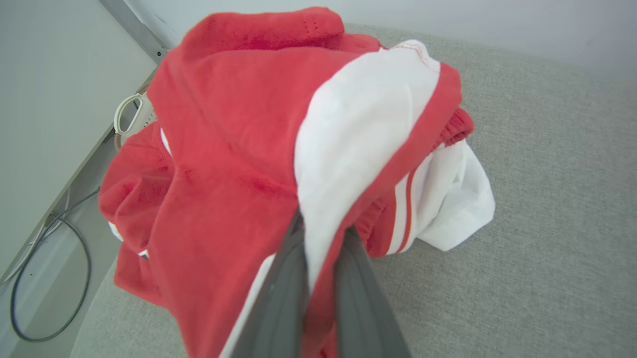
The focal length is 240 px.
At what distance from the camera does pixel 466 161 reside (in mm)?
154

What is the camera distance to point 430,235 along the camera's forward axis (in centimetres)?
15.5

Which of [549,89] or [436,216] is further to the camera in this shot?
[549,89]

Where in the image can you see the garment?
[239,149]

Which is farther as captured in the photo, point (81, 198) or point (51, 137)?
point (81, 198)

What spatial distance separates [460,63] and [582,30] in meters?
0.234

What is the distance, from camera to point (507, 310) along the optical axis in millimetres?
138

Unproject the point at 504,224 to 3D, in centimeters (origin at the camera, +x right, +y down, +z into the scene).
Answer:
(12.3, 3.5, 15.7)

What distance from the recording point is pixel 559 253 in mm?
144

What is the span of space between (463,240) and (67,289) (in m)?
0.888

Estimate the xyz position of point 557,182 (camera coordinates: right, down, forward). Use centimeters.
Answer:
(16.6, 0.8, 16.2)

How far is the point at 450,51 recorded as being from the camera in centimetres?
24.2

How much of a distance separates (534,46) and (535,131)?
261mm

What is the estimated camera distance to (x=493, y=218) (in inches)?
6.29

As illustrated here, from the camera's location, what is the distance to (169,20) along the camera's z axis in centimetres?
61.7

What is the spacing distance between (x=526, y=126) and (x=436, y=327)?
0.164 metres

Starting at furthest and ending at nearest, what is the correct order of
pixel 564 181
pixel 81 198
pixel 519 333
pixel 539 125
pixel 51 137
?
pixel 81 198 > pixel 51 137 > pixel 539 125 > pixel 564 181 > pixel 519 333

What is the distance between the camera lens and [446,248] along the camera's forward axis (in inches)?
6.08
